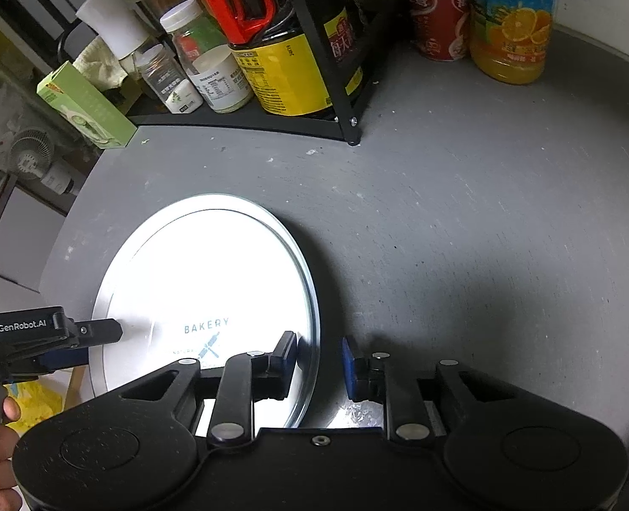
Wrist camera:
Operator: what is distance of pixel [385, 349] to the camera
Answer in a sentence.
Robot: Seen from the camera, pixel [385, 349] lies at a depth of 18.7 centimeters.
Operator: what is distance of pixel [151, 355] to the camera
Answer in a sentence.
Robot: Seen from the camera, pixel [151, 355] lies at a depth of 19.1 centimeters.
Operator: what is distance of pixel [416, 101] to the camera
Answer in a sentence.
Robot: Seen from the camera, pixel [416, 101] lies at a depth of 25.1 centimeters.
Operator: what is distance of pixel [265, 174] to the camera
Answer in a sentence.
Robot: Seen from the camera, pixel [265, 174] lies at a depth of 26.7 centimeters.
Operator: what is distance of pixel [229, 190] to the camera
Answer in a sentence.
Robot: Seen from the camera, pixel [229, 190] lies at a depth of 27.3 centimeters.
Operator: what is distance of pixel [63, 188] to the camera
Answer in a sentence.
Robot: Seen from the camera, pixel [63, 188] lies at a depth of 88.8 centimeters.
